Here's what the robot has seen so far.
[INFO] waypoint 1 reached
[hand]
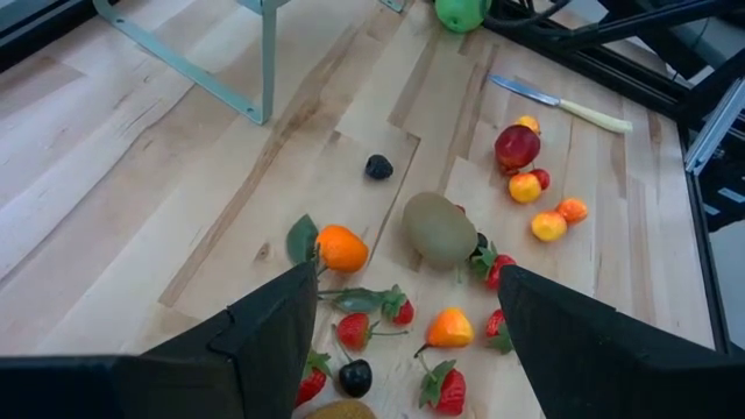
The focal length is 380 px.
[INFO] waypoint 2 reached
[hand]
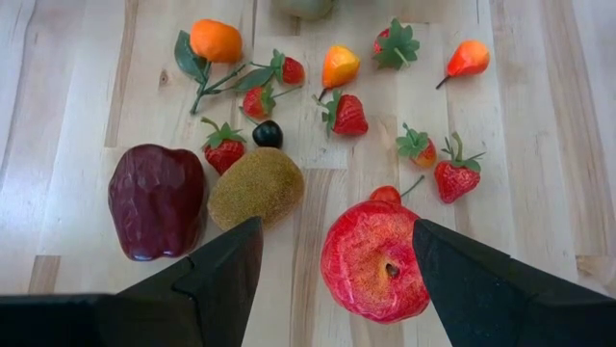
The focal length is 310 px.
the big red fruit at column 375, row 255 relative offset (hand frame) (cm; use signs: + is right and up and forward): 2.8, -5.1, 6.1
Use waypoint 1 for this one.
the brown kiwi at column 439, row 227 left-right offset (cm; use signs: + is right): 4.3
